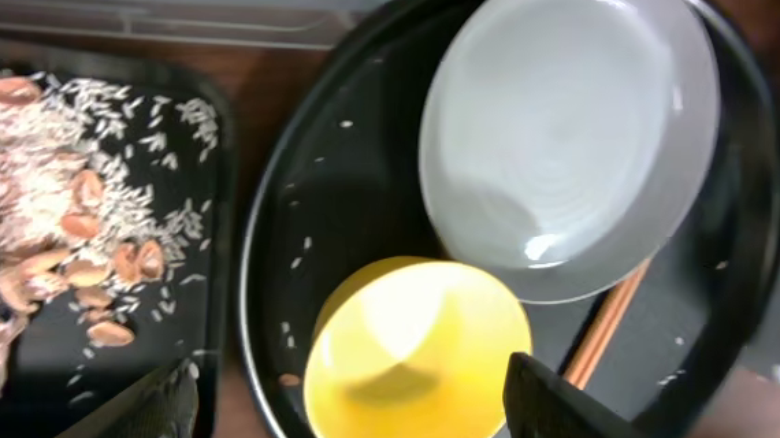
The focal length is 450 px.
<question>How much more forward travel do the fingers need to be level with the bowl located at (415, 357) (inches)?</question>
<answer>5.3 in</answer>
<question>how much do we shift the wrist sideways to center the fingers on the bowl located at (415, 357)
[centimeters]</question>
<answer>Right 3.8 cm</answer>
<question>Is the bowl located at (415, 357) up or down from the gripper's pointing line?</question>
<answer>Down</answer>
